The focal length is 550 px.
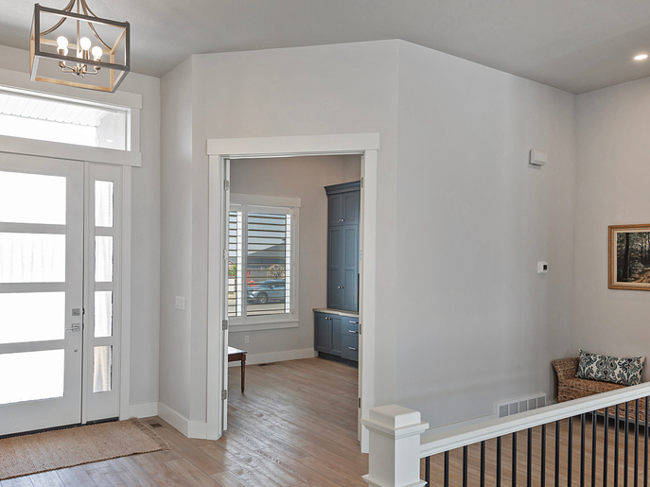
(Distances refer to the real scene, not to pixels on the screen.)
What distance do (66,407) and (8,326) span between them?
2.68 feet

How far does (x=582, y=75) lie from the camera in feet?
16.9

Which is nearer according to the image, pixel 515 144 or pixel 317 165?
pixel 515 144

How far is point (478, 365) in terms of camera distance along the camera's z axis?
4749 millimetres

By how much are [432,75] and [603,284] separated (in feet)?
8.80

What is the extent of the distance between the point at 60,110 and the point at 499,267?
13.0 feet

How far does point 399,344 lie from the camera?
165 inches

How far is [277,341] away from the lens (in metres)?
7.57

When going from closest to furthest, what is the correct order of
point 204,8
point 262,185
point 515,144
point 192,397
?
point 204,8 → point 192,397 → point 515,144 → point 262,185

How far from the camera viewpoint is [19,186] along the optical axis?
13.6 ft

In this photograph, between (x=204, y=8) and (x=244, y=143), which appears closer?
(x=204, y=8)

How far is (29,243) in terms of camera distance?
4.17 metres

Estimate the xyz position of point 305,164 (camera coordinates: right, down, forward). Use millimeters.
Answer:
(-300, -1117, 7878)

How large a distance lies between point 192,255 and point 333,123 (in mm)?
1502

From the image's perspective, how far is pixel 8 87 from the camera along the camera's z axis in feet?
13.6

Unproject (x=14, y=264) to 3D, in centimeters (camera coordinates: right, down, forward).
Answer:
(-244, 16, 410)

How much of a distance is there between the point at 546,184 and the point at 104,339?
4236 millimetres

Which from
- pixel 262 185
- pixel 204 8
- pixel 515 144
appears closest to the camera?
pixel 204 8

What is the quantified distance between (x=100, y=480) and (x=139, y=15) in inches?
121

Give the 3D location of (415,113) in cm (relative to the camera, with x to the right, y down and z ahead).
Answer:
(67, -98, 431)

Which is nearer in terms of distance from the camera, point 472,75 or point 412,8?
point 412,8

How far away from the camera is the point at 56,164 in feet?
14.2

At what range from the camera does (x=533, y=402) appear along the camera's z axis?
5.23 metres
